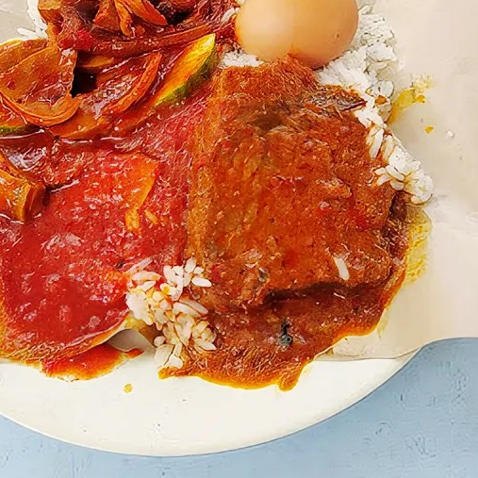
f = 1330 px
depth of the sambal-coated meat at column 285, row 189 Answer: About 66 cm.
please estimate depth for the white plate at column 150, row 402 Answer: 62 cm or so.
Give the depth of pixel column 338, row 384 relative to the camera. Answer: The depth is 61 cm.
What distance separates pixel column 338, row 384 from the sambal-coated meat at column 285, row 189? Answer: It's about 10 cm.
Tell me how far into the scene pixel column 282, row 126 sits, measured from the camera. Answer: Around 69 cm.
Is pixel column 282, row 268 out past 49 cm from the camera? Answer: yes
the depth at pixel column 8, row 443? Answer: Looks like 64 cm.
